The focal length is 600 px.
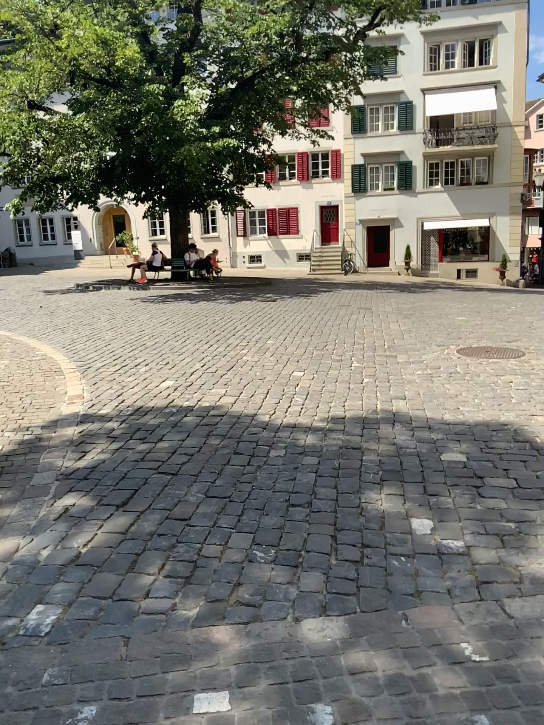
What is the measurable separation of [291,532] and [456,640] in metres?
1.06

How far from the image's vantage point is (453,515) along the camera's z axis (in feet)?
10.7

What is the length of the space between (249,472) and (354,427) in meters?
1.15

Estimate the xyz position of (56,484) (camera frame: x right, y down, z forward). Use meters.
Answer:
(-1.36, 0.78, 3.81)

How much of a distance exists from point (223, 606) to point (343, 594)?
0.50 metres

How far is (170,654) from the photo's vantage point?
2.19m

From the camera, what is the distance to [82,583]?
2693 millimetres

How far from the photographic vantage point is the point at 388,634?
7.46ft

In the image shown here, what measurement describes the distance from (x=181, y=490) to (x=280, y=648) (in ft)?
5.11

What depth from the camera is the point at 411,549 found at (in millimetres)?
2914

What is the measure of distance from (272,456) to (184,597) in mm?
1677

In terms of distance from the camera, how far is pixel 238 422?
4895mm

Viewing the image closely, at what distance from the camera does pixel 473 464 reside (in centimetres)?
392

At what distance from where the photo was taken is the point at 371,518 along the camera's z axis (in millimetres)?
3240

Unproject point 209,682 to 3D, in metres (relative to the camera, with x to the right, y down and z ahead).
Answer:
(-0.21, 1.08, 2.03)

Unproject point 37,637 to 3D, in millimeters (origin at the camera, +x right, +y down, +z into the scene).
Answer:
(-912, 1069, 2330)

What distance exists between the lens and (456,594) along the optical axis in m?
2.54
